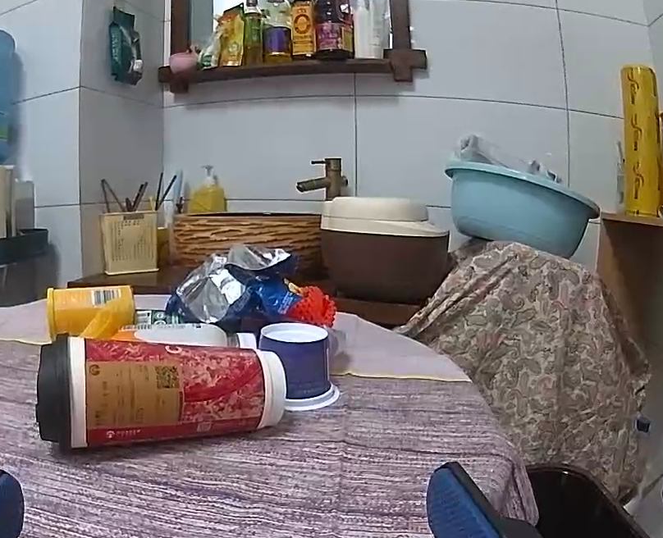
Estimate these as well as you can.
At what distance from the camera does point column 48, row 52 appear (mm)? 1058 millimeters.
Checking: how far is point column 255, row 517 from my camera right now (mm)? 269 millimeters.
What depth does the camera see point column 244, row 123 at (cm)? 140.1 centimeters.
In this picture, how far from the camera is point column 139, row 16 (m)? 1.260 meters.
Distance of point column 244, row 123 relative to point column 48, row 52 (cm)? 58.9 centimeters.
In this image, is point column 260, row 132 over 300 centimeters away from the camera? No.
